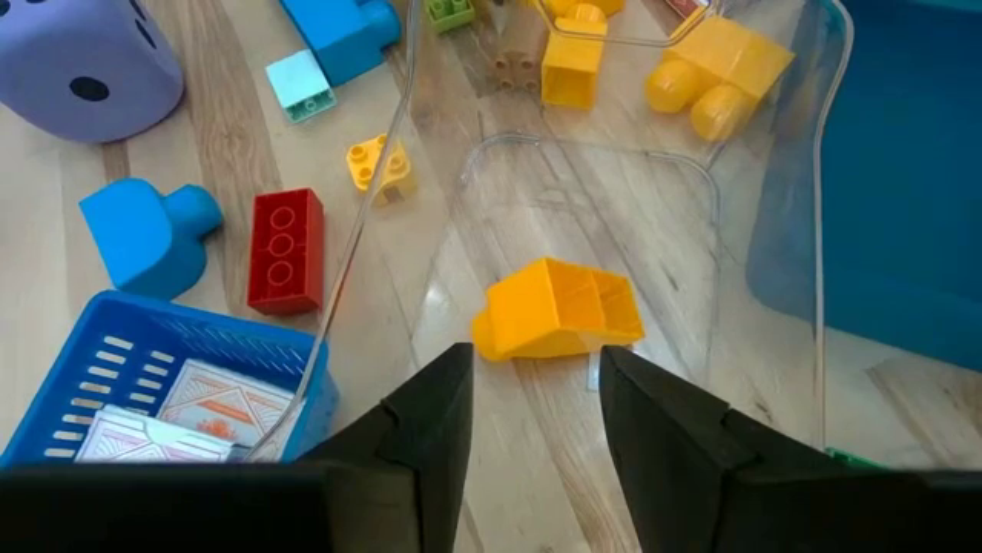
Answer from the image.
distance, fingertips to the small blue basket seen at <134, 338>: 21.6 cm
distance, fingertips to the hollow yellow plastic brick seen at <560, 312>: 9.2 cm
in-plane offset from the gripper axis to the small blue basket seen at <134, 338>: left by 17.8 cm and down by 5.1 cm
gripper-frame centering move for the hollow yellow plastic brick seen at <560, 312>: right by 1.7 cm and down by 2.6 cm
